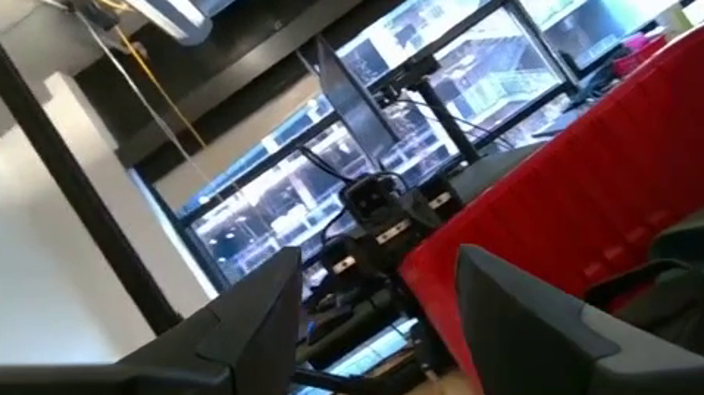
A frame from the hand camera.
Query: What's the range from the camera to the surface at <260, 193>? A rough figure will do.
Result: It's 410 cm away.
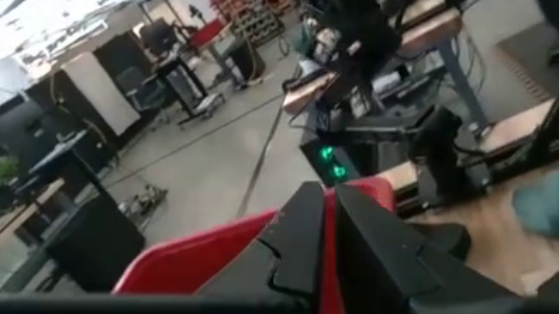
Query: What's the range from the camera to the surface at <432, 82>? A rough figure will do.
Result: It's 269 cm away.
